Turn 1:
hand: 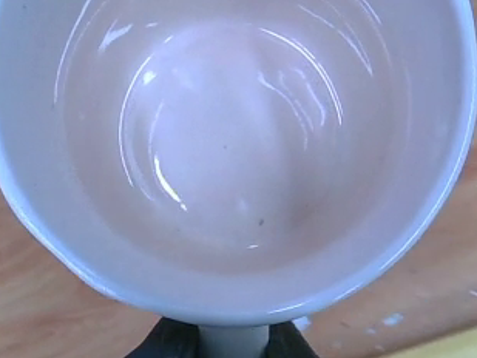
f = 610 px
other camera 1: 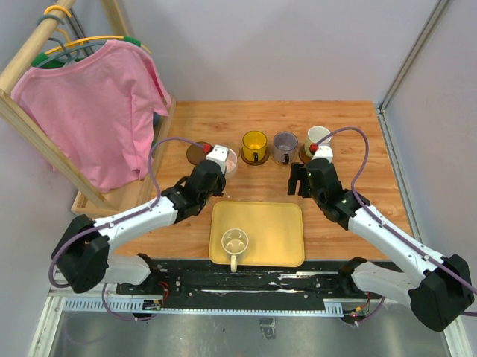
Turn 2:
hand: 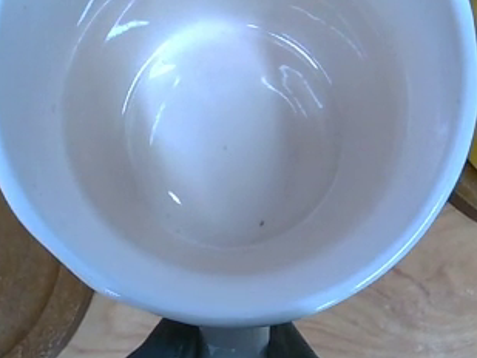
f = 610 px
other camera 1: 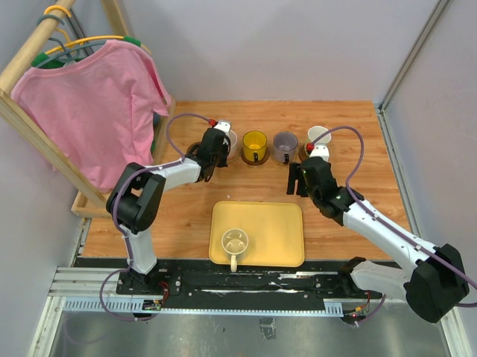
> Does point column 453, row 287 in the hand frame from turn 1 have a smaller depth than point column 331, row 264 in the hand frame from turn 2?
Nope.
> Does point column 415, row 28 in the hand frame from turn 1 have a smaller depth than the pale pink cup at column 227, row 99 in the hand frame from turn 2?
Yep.
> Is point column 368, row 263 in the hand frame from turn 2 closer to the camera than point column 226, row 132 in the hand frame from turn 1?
Yep.
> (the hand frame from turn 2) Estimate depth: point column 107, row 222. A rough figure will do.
12 centimeters.
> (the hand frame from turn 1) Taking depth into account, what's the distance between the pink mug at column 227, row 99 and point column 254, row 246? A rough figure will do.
3 centimeters.
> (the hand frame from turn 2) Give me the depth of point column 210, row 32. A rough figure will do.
14 centimeters.
